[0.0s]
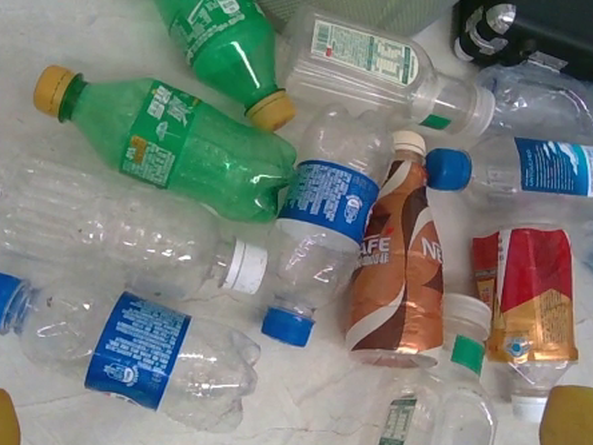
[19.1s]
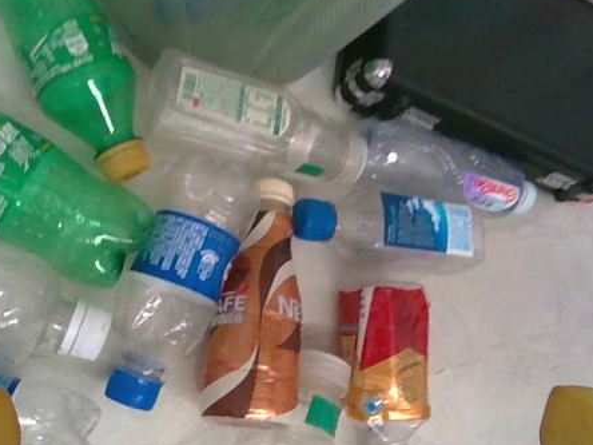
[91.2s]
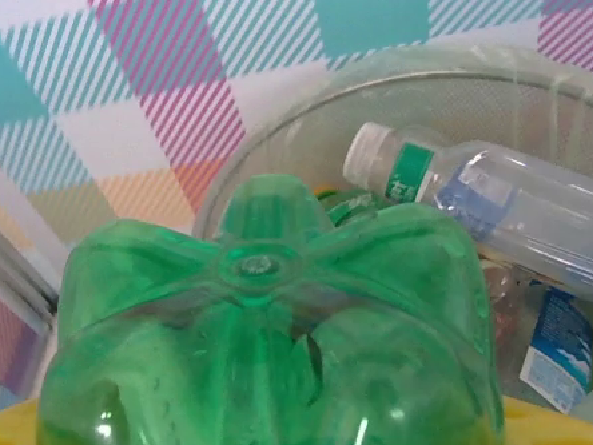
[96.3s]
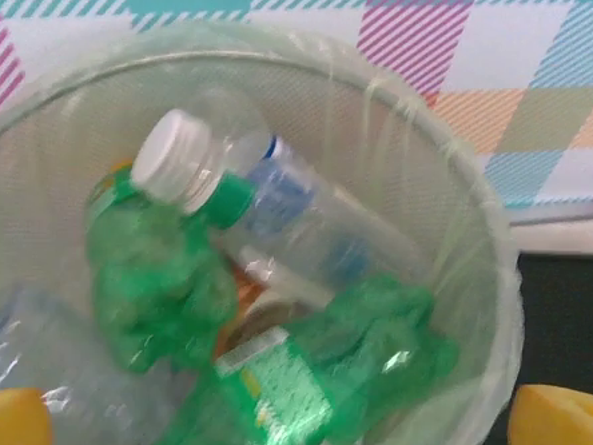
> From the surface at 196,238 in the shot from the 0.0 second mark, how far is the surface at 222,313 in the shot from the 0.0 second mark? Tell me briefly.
Looks like 6.6 centimetres.
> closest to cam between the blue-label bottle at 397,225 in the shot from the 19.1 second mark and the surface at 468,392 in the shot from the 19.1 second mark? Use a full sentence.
The closer one is the blue-label bottle at 397,225 in the shot from the 19.1 second mark.
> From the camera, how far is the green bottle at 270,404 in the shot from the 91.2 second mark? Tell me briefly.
Somewhere near 6.1 centimetres.
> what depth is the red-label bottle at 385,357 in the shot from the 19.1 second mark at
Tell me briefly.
Looks like 35.6 centimetres.
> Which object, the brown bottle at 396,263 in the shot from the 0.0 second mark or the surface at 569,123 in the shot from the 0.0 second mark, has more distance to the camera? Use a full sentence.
It's the surface at 569,123 in the shot from the 0.0 second mark.
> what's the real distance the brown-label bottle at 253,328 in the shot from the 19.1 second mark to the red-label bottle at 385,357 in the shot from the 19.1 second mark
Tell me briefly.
Approximately 10.0 centimetres.
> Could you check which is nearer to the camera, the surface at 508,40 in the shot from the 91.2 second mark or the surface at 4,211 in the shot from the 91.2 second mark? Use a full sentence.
Pretty sure it's the surface at 508,40 in the shot from the 91.2 second mark.
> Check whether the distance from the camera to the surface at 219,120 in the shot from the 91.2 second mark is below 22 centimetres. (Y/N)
N
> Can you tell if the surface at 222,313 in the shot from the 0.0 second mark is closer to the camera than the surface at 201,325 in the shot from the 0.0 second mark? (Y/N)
N
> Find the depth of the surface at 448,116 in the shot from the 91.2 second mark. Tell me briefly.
It's about 37.6 centimetres away.
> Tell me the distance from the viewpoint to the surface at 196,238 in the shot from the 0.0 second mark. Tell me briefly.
Roughly 30.2 centimetres from the viewpoint.
